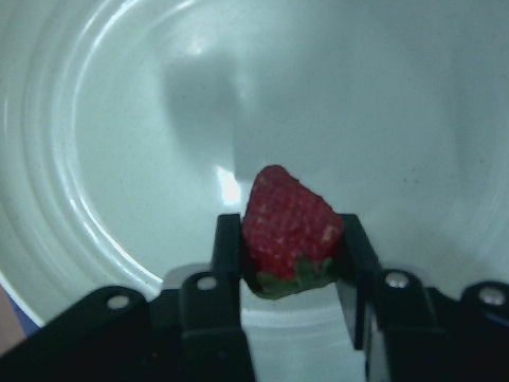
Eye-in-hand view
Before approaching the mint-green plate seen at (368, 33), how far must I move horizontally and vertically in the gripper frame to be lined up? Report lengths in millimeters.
Move the gripper 24 mm to the right and 67 mm up.
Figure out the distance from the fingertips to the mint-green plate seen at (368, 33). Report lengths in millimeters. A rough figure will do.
I estimate 72 mm.
